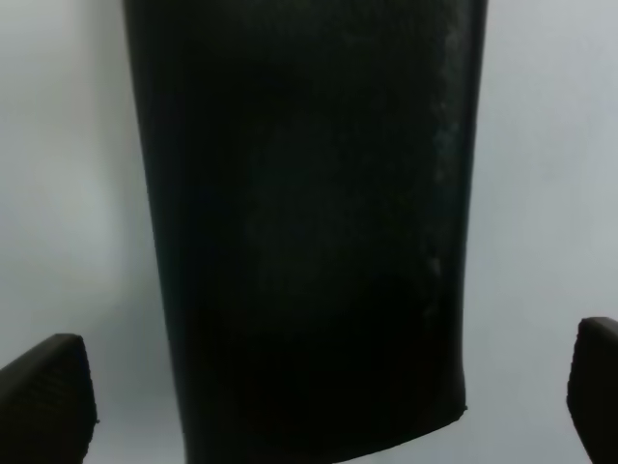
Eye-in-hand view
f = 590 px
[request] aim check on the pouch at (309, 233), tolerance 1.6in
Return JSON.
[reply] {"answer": true}
